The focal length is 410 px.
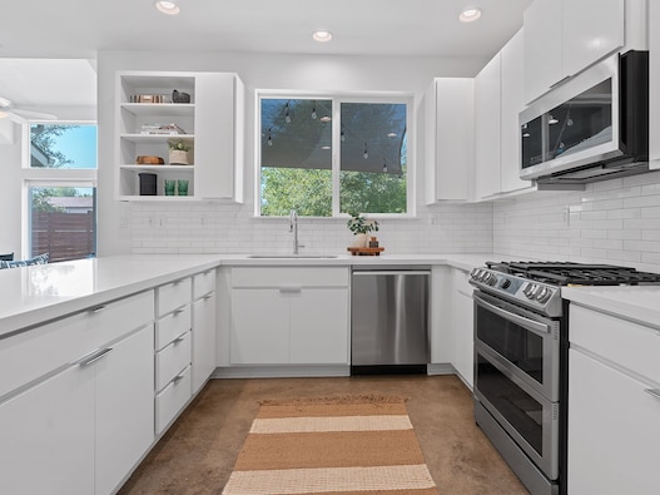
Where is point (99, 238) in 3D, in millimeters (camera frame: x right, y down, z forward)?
(-2035, -79, 3767)

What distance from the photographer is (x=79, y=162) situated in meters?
6.40

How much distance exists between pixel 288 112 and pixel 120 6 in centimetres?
149

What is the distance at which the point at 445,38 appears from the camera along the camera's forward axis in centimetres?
335

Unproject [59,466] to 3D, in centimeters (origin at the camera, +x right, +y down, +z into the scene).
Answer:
(-79, 64, 125)

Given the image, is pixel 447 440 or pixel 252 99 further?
pixel 252 99

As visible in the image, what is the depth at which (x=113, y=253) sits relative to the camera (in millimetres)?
3776

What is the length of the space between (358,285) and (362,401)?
2.76 feet

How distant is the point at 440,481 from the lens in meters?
1.84

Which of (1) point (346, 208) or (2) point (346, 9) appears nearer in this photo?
(2) point (346, 9)

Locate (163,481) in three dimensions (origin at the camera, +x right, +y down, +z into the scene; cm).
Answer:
(-74, 105, 190)

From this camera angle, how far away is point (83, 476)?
4.52 ft

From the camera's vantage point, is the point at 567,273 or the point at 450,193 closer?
the point at 567,273

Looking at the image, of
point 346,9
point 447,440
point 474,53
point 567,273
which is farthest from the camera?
point 474,53

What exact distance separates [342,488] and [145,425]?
0.91m

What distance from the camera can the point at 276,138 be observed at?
3.92m

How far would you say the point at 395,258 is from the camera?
10.5ft

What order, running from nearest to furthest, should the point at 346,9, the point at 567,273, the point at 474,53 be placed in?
1. the point at 567,273
2. the point at 346,9
3. the point at 474,53

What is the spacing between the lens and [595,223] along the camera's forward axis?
2.32 metres

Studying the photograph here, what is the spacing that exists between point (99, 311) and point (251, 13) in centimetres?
252

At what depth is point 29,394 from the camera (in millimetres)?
1132

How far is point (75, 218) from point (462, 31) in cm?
603

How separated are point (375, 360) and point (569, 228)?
5.41 ft
